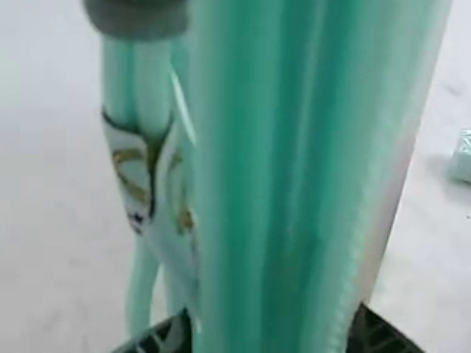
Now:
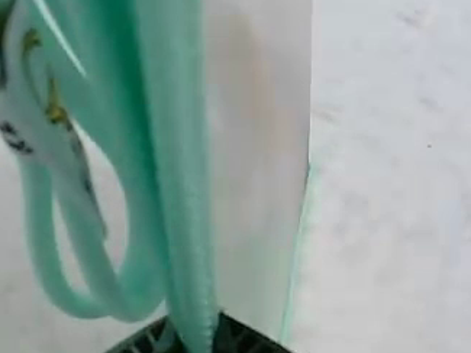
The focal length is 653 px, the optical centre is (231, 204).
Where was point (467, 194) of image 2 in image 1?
out of view
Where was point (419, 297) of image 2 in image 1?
out of view
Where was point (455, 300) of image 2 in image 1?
out of view
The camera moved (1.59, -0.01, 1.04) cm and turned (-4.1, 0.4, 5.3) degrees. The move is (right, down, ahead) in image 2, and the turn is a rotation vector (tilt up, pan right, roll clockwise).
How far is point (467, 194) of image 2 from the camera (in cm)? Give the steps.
Match in image 1: out of view, so can't triangulate
Depth by eye ≈ 23.6 cm
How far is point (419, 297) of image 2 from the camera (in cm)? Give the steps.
Match in image 1: out of view, so can't triangulate
Depth by eye ≈ 21.1 cm
